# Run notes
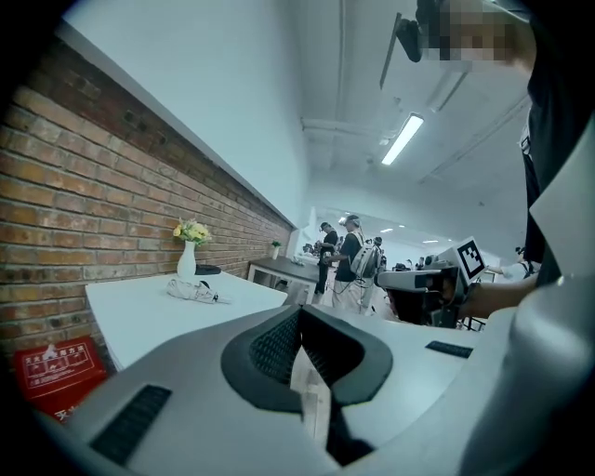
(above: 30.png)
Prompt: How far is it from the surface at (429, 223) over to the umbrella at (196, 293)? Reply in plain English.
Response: Around 4.46 m.

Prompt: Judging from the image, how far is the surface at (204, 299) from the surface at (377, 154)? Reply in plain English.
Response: Approximately 3.14 m.

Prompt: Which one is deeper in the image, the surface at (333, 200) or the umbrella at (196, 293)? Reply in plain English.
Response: The surface at (333, 200) is further away.

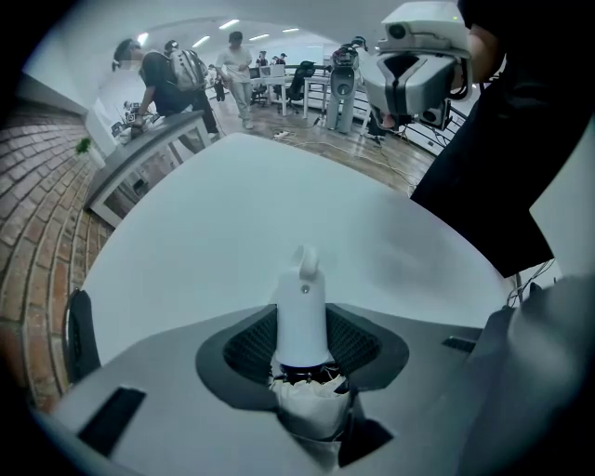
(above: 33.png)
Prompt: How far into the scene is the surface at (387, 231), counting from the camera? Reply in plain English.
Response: Somewhere near 0.16 m.

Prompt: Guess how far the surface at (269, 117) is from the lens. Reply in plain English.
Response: Around 2.01 m.

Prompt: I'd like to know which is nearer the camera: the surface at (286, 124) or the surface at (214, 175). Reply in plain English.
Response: It looks like the surface at (214, 175) is nearer.

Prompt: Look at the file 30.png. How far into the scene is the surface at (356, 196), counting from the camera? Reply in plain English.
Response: It's roughly 3.10 m from the lens.

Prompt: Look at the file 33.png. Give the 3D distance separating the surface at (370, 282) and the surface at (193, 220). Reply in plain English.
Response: My estimate is 0.23 m.

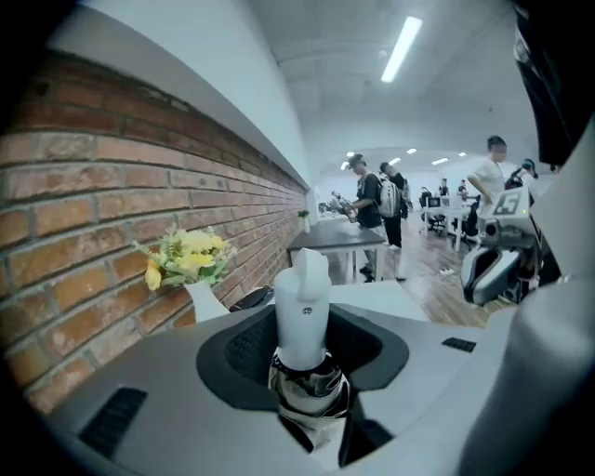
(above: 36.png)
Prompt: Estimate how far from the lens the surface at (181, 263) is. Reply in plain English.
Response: Somewhere near 0.22 m.

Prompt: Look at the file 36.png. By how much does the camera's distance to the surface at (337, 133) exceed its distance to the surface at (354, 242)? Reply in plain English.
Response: About 1.27 m further away.

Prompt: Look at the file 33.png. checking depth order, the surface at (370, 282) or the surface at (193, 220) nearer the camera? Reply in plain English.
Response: The surface at (370, 282), it seems.

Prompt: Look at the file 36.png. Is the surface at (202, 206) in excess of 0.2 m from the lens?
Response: Yes.

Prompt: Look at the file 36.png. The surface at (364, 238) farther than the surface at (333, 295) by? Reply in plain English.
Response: The surface at (364, 238) is 0.62 m farther back.

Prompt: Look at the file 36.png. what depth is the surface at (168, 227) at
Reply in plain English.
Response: That's 0.26 m.

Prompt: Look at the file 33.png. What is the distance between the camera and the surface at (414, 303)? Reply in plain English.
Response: It's roughly 0.12 m from the lens.

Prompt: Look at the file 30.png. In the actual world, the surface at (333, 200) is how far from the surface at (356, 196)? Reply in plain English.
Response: Somewhere around 0.54 m.

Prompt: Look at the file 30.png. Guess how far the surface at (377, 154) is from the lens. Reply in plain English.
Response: Looks like 2.20 m.

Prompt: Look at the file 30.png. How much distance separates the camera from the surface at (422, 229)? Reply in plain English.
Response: It's roughly 2.84 m from the lens.

